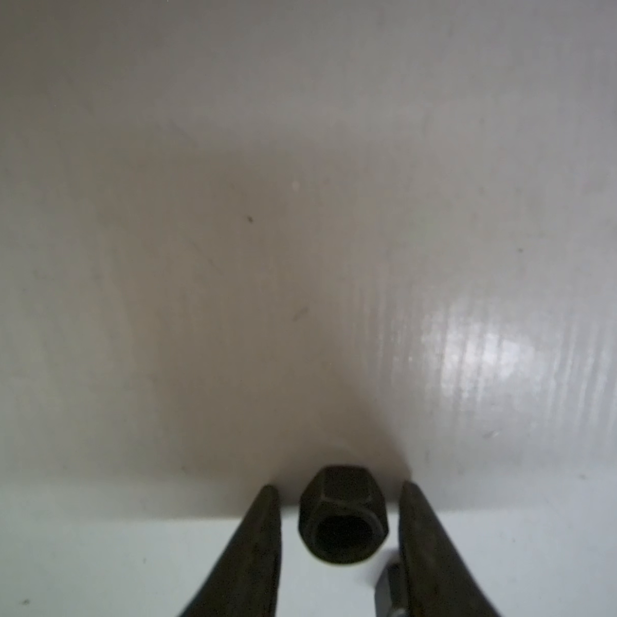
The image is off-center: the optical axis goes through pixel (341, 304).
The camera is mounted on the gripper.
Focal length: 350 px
pos of the black nut relative to cam, x right, y forward, z up, in cm -> [0.1, 8.9, -5.2]
